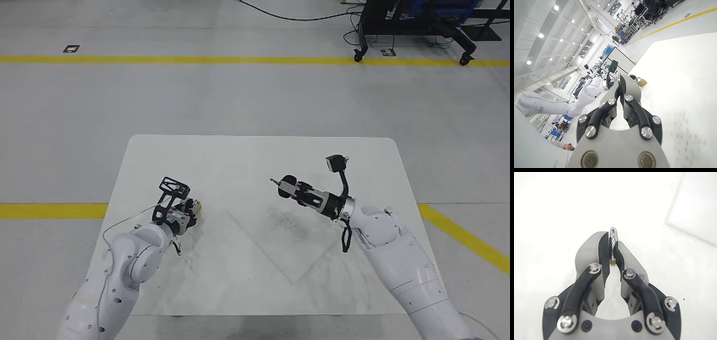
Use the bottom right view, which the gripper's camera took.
> In terms of distance to the camera, which is greater: the point at x=704, y=222 or the small brass padlock at x=613, y=236?
The point at x=704, y=222.
> What is the distance between the camera and the point at x=547, y=325?
Roughly 7 cm.
> does the point at x=606, y=226 sit further than 10 cm away from the lens
Yes.
> Please report the distance between the lens and the point at x=667, y=271.
Roughly 18 cm.
> distance camera the point at x=677, y=241
Roughly 18 cm.
